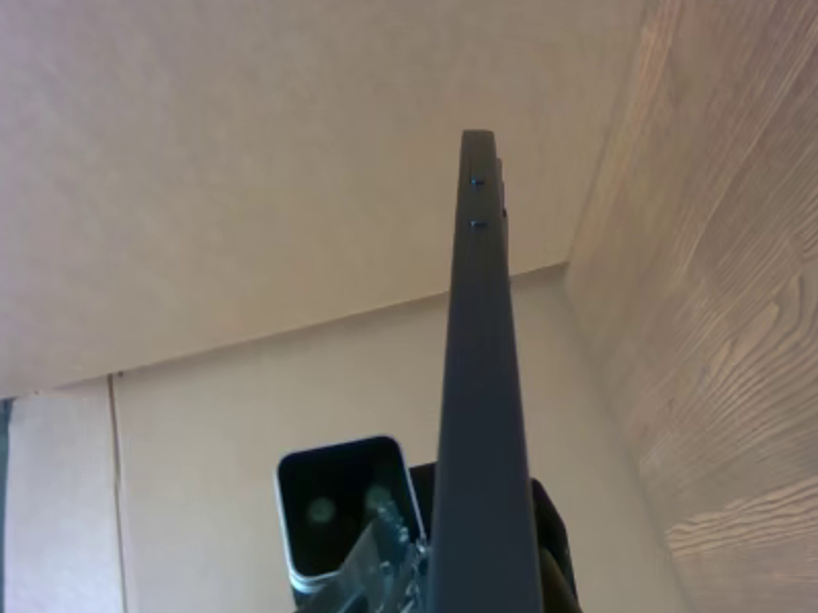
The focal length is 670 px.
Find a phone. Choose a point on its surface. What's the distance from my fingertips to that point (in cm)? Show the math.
Where the fingertips would meet: at (501, 582), depth ~ 9.5 cm
Phone: at (337, 480), depth ~ 21.9 cm
Ahead = object depth - fingertip depth = 21.9 - 9.5 = 12.4 cm
Right of the fingertips ~ -5.4 cm
Down from the fingertips ~ 1.2 cm
Total distance = sqrt(ahead**2 + right**2 + down**2) = sqrt(12.4**2 + (-5.4)**2 + 1.2**2) = 13.6 cm
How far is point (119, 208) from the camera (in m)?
0.56
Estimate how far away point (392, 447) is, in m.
0.23
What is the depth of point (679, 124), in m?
0.53
